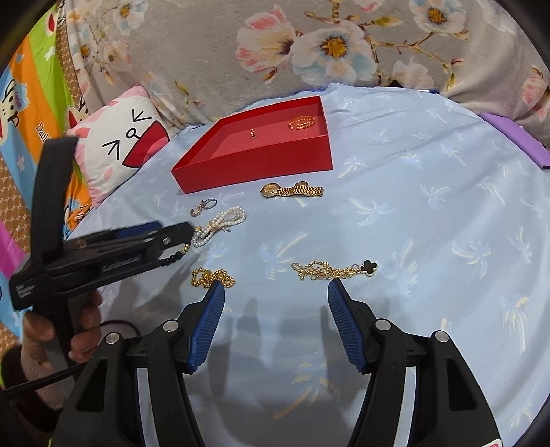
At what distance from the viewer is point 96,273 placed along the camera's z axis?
9.4 cm

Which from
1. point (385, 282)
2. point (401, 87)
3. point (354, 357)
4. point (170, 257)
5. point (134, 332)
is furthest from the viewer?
point (401, 87)

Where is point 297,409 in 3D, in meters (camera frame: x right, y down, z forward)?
(0.013, 0.112, 0.099)

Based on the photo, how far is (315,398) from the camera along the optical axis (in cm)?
10.2

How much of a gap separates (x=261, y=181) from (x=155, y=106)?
2.287ft

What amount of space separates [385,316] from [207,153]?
16.11 inches

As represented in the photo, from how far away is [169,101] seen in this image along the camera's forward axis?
1.910 ft

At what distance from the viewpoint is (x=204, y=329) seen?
3.11 inches

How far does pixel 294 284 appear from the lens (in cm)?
16.7

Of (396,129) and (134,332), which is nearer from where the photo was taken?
(134,332)

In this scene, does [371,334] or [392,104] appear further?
[392,104]

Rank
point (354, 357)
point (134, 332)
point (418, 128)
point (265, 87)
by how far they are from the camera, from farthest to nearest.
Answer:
point (265, 87)
point (418, 128)
point (134, 332)
point (354, 357)

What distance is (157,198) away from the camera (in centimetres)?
36.0

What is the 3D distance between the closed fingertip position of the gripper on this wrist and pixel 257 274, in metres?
0.057

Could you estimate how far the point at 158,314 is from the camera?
17.7 centimetres

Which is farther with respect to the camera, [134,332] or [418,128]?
[418,128]

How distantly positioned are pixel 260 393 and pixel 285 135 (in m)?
0.402

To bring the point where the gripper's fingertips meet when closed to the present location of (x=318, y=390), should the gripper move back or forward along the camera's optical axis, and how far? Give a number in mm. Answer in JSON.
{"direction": "back", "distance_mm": 24}

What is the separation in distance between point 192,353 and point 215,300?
1.44 inches

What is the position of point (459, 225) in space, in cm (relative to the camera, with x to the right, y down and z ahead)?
(17.7, -0.5, 14.9)

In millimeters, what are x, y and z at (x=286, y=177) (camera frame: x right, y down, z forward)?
(14, -72, 279)

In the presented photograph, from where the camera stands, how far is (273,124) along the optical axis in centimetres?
44.6

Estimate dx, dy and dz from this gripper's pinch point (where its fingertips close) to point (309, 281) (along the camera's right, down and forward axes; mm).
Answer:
(25, 3, 36)

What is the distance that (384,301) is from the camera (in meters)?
0.134

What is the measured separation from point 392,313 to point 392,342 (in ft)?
0.248

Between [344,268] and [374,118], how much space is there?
0.325 meters

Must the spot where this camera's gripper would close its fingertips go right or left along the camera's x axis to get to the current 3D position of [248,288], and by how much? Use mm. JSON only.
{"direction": "left", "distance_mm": 25}
